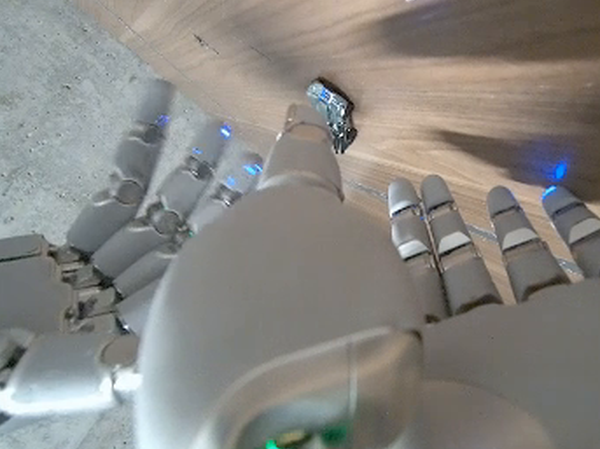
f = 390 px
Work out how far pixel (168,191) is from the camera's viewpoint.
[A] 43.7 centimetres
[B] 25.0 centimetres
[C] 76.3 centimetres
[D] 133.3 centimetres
[B]

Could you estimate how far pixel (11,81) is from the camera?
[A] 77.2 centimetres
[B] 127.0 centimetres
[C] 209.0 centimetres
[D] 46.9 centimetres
[A]

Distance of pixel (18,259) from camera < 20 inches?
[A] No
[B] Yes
[B]

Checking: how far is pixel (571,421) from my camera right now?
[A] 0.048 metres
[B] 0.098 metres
[A]

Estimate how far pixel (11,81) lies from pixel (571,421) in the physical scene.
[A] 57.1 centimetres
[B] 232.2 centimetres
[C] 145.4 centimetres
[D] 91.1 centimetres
[D]

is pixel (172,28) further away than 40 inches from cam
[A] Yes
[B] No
[B]

